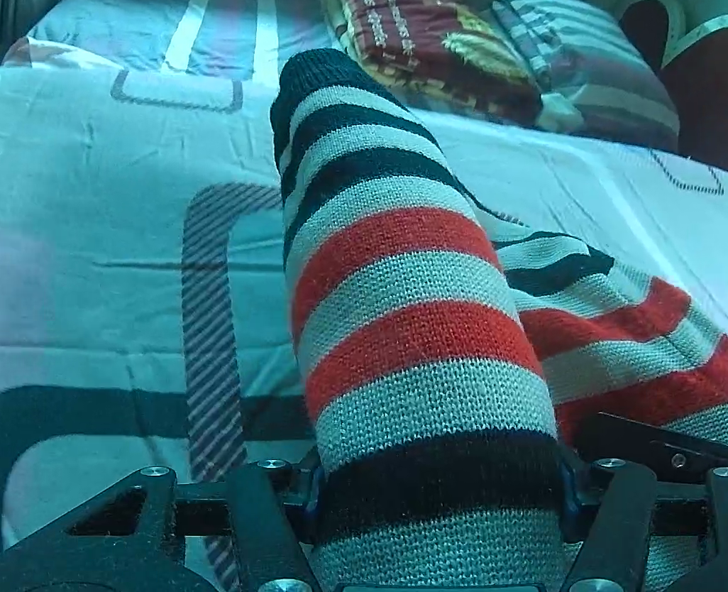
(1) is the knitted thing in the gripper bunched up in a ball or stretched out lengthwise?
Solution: stretched out lengthwise
(2) Measured from the camera, is pixel <47, 255> farther than pixel <521, 36>?
Solution: no
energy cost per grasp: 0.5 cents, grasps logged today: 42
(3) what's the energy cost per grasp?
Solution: 0.5 cents
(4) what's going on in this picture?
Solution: a black gripper has its jaws around a striped knitted piece of clothing above a patterned bed sheet, with some cushions or bedding at the back.
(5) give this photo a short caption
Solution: gripper holding striped knitwear over a bed
